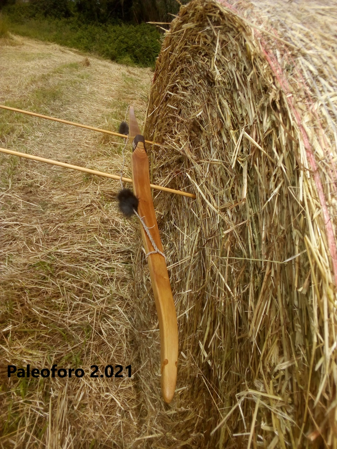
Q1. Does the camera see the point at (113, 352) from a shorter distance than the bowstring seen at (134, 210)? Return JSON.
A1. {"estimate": false}

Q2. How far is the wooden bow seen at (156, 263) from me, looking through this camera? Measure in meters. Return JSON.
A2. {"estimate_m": 1.032}

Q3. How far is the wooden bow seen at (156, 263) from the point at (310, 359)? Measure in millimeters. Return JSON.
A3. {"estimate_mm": 514}

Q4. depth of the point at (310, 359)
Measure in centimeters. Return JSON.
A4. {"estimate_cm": 71.0}

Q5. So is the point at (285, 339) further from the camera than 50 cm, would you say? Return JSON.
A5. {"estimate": true}

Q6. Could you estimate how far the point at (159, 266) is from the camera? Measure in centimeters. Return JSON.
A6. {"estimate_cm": 103.4}

